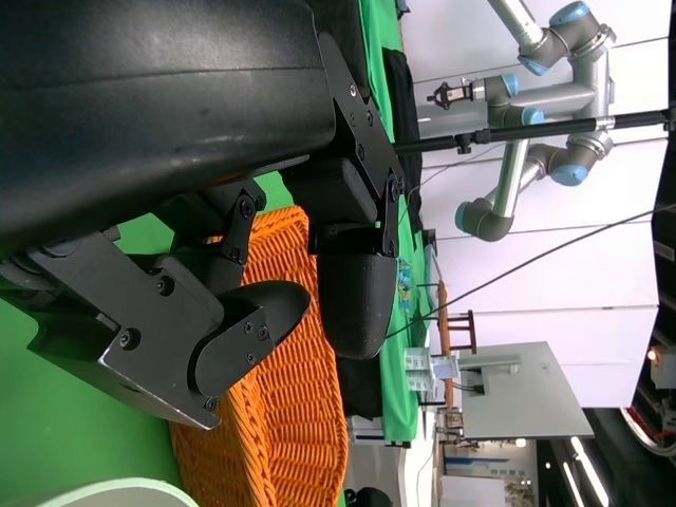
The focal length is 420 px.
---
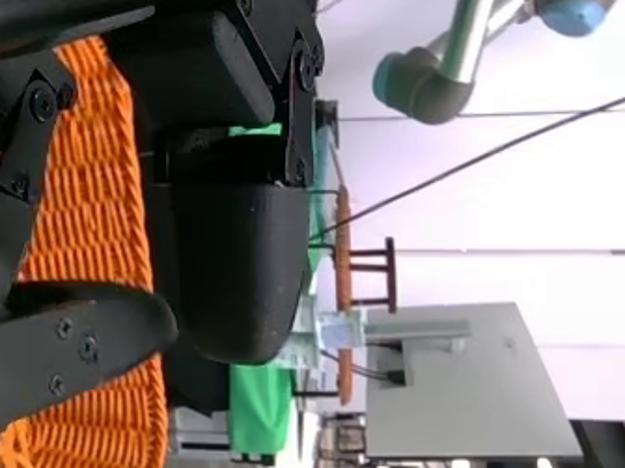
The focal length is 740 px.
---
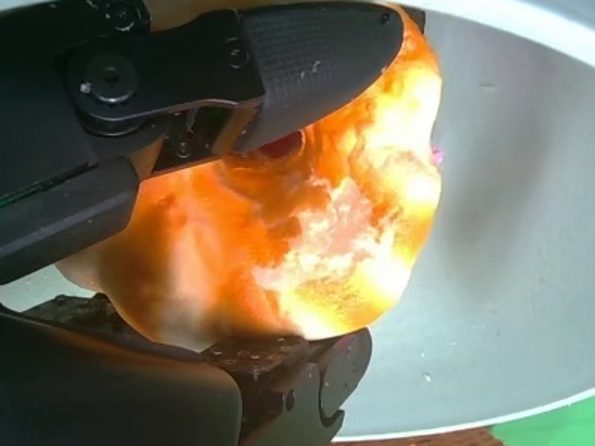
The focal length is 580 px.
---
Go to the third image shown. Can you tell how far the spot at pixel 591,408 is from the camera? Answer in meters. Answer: 0.34 m
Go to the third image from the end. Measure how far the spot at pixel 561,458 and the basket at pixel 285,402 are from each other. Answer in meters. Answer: 5.59 m
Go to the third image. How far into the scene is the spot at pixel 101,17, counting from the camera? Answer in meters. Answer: 0.08 m
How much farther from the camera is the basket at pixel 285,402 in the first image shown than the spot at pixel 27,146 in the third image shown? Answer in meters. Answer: 0.39 m
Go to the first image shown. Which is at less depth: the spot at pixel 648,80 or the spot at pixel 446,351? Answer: the spot at pixel 446,351
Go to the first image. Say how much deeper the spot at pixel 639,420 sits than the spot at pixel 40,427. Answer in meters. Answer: 4.26 m
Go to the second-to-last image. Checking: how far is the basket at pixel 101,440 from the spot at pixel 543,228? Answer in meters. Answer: 1.84 m
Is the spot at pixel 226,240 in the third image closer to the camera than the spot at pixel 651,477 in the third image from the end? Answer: yes
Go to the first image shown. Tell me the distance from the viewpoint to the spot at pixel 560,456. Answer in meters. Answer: 4.85 m
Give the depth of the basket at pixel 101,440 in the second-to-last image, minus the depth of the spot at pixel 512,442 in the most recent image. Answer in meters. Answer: 0.11 m
